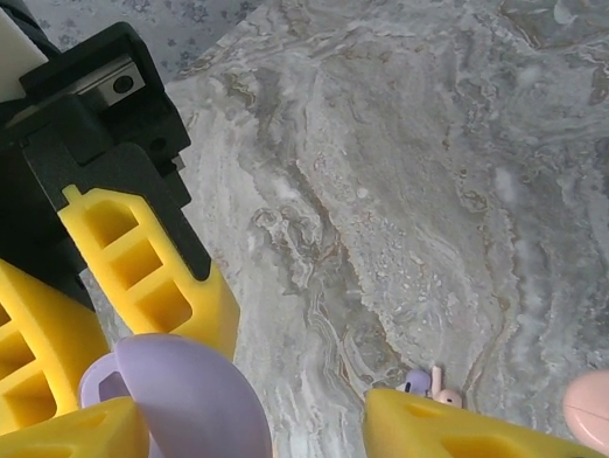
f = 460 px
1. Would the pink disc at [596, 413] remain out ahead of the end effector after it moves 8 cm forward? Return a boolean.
True
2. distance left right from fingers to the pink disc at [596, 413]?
About 19.4 cm to the right, I think.
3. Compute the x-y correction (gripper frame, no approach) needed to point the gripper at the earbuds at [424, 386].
It's 12.0 cm to the right and 15.2 cm down.
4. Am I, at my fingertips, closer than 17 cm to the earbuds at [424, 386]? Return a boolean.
False
